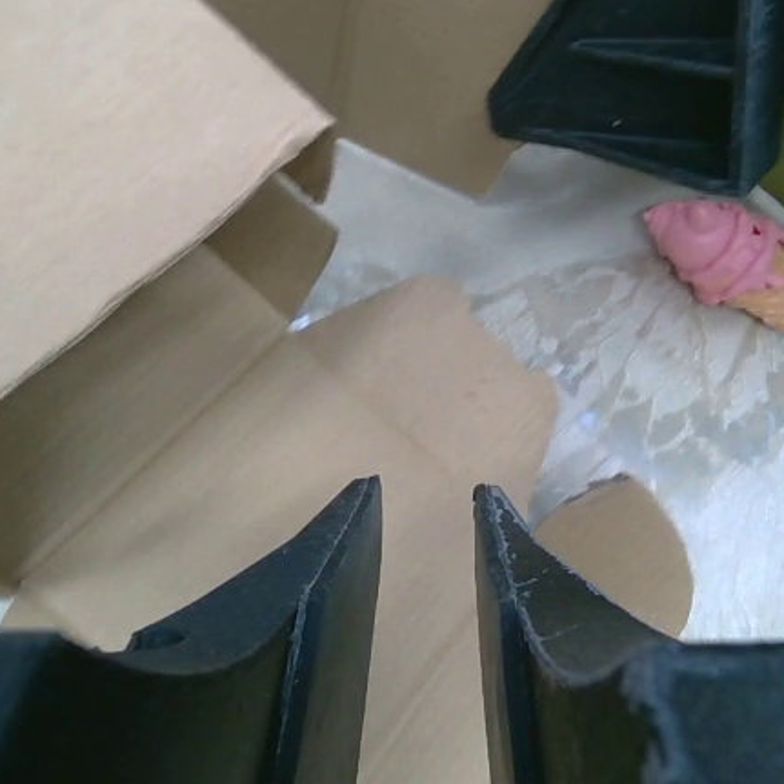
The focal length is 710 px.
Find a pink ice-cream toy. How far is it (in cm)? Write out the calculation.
Location: (728, 250)
Opposite edges: (715, 304), (748, 210)
Apparent size = √((748 − 715)² + (304 − 210)²) = 100 px
Real size ≈ 3.6 cm
Distance = focal length × real size ÷ apparent size = 710 × 3.6 ÷ 100 = 25.6 cm
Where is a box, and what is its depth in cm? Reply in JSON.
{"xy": [110, 422], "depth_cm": 20.0}
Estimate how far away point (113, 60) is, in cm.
12.7
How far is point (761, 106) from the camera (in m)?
0.134
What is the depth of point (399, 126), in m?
0.234
